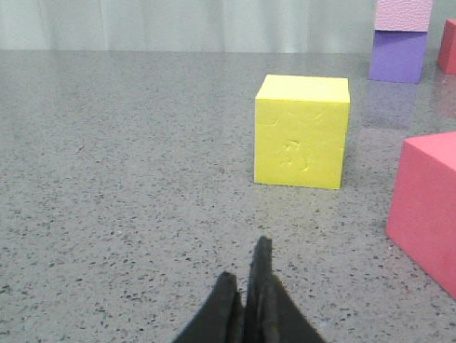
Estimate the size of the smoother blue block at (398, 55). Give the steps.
True size ≈ 5.9 cm
Opposite edges: (372, 53), (423, 58)
Apparent size = sqrt((423 - 372)^2 + (58 - 53)^2) = 51 px
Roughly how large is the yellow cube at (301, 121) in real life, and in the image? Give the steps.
True size ≈ 8.0 cm
Opposite edges: (298, 185), (304, 76)
Apparent size = sqrt((304 - 298)^2 + (185 - 76)^2) = 109 px
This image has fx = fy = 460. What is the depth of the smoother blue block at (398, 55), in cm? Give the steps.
Depth = focal length * true size / apparent size = 460 * 5.9 / 51 = 53.2 cm
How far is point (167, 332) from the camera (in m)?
0.197
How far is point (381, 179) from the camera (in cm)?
32.9
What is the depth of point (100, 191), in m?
0.308
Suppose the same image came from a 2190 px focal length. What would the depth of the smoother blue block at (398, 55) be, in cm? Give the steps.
Depth = focal length * true size / apparent size = 2190 * 5.9 / 51 = 253.4 cm
